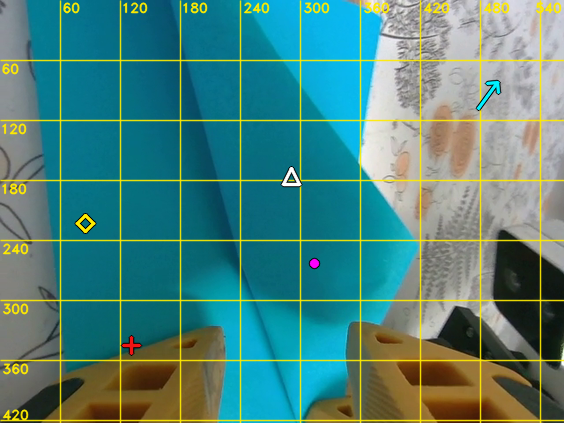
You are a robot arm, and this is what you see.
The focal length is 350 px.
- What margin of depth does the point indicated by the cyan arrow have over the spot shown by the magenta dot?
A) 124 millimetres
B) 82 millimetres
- A) 124 millimetres
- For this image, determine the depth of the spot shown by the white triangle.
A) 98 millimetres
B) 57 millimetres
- A) 98 millimetres
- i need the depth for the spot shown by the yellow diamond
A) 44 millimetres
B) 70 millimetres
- B) 70 millimetres
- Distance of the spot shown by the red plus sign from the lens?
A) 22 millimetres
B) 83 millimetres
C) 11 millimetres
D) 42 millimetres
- B) 83 millimetres
